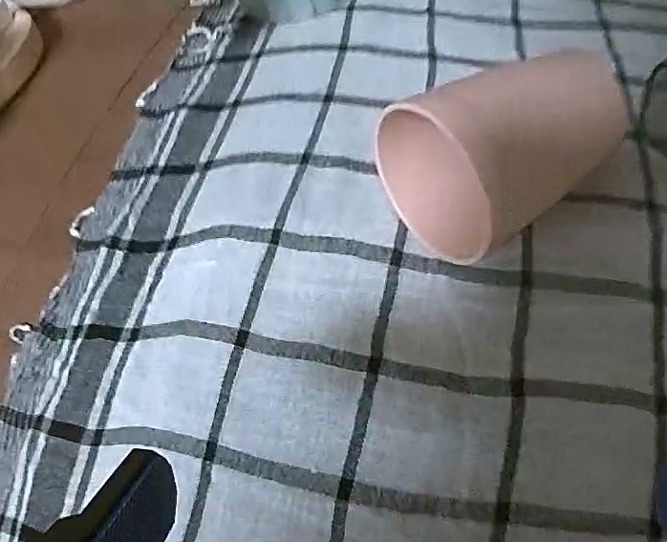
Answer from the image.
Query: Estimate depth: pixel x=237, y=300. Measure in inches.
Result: approx. 10.6 inches
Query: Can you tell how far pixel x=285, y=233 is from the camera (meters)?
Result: approx. 0.282 meters
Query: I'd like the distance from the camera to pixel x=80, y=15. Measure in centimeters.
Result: approx. 51.0 centimeters
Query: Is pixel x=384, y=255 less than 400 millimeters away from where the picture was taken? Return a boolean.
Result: true
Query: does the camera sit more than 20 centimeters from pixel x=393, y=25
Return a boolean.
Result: true
